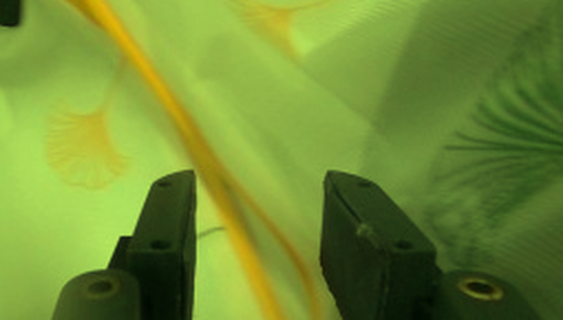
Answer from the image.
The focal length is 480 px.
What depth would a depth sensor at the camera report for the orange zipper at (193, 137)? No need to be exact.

17 cm

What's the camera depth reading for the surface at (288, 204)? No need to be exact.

14 cm

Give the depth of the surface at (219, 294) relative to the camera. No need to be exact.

14 cm

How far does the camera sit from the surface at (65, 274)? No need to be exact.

16 cm

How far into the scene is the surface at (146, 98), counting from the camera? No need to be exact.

19 cm

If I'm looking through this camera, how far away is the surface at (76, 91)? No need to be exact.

21 cm

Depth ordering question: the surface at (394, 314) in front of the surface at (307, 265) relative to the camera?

yes

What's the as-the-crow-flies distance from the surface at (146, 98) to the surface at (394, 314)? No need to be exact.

15 cm

